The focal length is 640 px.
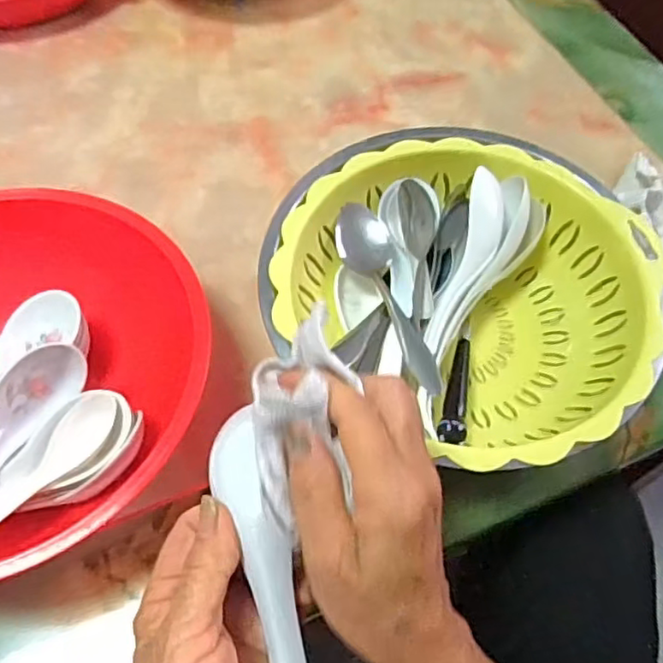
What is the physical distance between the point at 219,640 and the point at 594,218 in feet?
1.200

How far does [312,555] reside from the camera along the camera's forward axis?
9.94 inches

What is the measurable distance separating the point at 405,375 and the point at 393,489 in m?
0.154

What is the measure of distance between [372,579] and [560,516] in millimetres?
306

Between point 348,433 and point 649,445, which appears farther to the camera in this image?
point 649,445

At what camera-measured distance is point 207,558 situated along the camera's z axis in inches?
10.19

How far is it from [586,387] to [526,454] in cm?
8.2

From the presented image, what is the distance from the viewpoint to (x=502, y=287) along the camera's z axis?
485 millimetres

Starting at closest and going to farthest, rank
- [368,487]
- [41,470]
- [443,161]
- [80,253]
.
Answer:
[368,487]
[41,470]
[80,253]
[443,161]

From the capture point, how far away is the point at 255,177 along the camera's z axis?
1.799 feet

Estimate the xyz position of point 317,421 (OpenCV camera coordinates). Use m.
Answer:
(-0.005, 0.037, 0.264)

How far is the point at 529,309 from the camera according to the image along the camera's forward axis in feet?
1.558

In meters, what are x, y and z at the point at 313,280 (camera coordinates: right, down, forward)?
(-0.012, -0.036, 0.455)

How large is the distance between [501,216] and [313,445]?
0.255 meters

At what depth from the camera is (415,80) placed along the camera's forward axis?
613 mm

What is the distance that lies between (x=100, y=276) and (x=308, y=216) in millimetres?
143

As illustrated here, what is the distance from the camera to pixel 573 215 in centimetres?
46.1

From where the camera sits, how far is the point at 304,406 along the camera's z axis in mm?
260

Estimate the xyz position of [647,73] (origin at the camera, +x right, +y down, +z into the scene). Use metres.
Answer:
(0.308, -0.251, 0.617)

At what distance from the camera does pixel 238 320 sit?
1.550 ft

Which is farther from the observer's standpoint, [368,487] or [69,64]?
[69,64]

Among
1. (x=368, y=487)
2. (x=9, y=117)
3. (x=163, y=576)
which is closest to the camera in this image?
(x=368, y=487)

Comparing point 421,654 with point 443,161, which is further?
point 443,161
